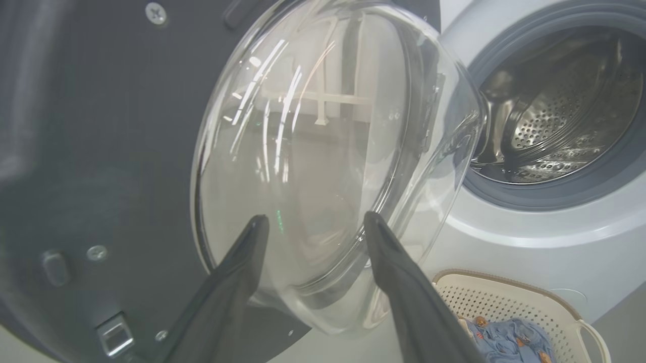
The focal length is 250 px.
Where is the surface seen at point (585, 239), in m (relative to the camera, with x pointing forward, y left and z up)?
(0.420, -0.468, -0.114)

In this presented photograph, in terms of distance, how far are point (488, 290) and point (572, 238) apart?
18.5 cm

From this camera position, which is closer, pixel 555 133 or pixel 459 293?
pixel 555 133

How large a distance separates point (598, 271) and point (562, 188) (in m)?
0.176

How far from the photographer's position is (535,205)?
432mm

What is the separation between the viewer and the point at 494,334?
1.680 feet

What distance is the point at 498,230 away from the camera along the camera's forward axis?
0.474m

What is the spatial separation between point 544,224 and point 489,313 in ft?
0.768

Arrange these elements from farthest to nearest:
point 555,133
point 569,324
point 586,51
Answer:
point 569,324, point 555,133, point 586,51

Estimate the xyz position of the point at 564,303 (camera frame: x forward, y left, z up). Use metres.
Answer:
(0.463, -0.475, -0.251)

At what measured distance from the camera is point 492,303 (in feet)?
1.703

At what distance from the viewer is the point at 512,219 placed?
45.7cm

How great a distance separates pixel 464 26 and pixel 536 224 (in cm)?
37.0

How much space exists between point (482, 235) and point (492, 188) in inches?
4.07

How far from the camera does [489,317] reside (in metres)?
0.533

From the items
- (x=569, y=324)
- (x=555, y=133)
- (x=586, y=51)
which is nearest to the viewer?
(x=586, y=51)

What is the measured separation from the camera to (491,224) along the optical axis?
1.553ft

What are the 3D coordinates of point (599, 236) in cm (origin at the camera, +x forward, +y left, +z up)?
(40.9, -48.4, -10.6)

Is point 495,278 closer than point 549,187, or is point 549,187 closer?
point 549,187

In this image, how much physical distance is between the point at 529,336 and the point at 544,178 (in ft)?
1.147

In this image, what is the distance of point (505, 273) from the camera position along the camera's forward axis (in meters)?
0.509

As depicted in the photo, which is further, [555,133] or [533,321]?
[533,321]

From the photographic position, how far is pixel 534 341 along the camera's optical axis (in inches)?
19.31
